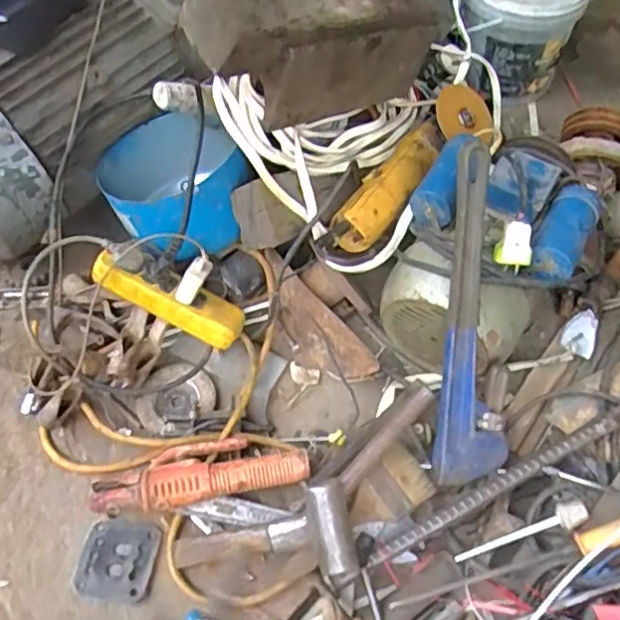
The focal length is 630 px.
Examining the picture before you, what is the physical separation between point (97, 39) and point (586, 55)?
94.7 centimetres

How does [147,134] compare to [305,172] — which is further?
[147,134]

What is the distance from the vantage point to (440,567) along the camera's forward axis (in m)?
0.681

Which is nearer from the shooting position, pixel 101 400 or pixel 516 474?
pixel 516 474

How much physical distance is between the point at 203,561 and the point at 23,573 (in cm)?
20.6

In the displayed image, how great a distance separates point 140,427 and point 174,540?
0.152m

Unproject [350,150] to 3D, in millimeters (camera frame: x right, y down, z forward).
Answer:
(55, -212, 831)

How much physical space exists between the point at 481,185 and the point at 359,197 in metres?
0.175

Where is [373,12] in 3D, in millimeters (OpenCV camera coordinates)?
(76, -353, 736)

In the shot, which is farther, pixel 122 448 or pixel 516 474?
pixel 122 448

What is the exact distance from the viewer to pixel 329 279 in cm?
82.6

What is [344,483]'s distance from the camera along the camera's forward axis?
70.2 centimetres

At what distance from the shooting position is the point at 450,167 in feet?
2.385

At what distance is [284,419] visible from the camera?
811 millimetres

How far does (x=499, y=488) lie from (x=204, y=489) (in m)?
0.324

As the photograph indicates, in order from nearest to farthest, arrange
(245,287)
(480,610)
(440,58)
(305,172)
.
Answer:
(480,610) < (305,172) < (245,287) < (440,58)

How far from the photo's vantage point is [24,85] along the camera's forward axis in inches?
32.07

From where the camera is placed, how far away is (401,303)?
726 millimetres

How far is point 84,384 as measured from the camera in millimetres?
798

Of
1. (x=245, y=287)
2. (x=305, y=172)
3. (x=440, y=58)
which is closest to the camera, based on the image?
(x=305, y=172)

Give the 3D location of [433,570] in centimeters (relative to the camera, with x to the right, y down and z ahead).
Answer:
(13.4, 28.3, 68.2)

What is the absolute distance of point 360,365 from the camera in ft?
2.540

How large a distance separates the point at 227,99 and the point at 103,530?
0.533m
